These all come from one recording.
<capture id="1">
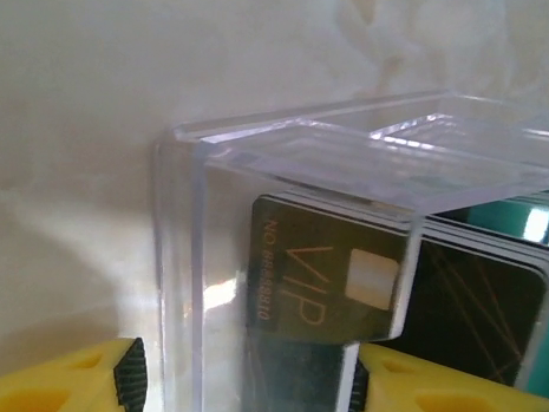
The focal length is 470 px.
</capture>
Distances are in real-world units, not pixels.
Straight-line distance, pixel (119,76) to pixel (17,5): 0.8 in.
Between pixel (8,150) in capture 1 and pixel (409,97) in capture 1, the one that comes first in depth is pixel (8,150) in capture 1.
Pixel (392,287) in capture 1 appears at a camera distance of 3.2 in.
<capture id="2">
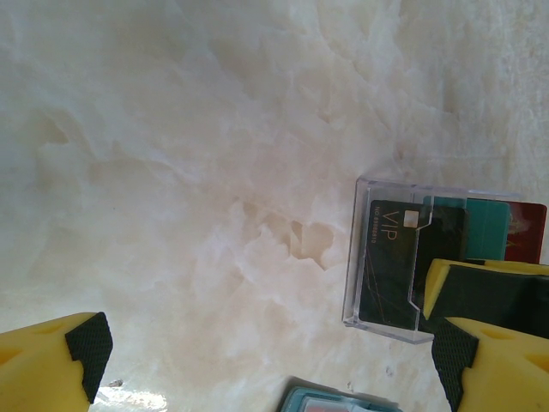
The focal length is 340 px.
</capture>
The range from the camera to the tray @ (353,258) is 9.5 in.
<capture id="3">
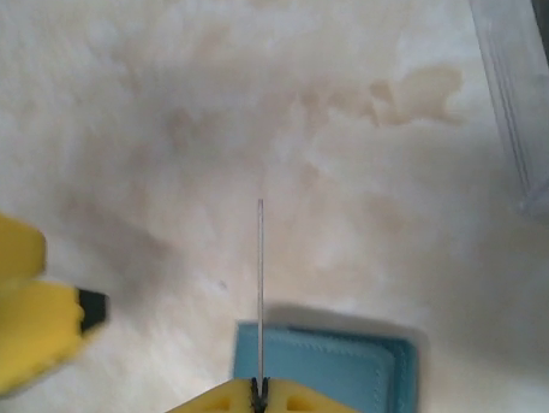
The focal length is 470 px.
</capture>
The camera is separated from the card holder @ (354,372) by 6.8 in.
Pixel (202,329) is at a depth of 9.6 in.
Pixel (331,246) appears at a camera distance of 8.3 in.
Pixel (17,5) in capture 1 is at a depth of 2.6 in.
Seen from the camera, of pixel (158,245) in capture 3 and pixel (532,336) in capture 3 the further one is pixel (158,245) in capture 3.
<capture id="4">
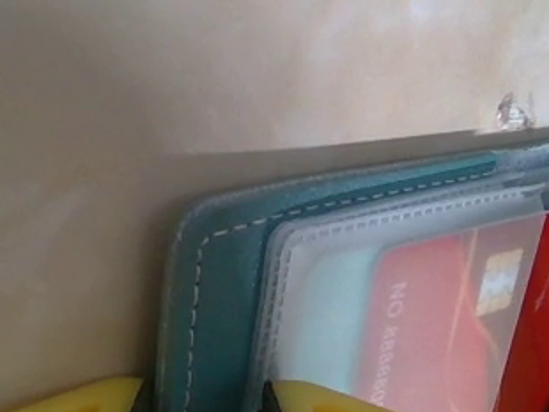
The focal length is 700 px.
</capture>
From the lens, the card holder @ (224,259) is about 3.2 in away.
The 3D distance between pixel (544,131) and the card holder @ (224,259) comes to 2.8 in.
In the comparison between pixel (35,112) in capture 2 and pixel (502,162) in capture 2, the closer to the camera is pixel (35,112) in capture 2.
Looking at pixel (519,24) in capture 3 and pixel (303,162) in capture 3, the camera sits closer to pixel (519,24) in capture 3.
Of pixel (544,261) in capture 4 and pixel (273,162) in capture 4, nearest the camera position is pixel (273,162) in capture 4.
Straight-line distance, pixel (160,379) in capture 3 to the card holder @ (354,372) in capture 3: 5.0 in.
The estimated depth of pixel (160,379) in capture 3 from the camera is 10.0 in.
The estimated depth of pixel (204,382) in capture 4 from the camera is 3.4 in.
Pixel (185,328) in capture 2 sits 6.6 in from the camera.
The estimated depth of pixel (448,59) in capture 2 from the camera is 11.3 in.
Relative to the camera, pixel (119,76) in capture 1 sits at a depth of 3.1 in.
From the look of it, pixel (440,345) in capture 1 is 3.3 in from the camera.
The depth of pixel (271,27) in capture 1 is 3.8 in.
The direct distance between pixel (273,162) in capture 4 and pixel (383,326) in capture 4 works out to 1.2 in.
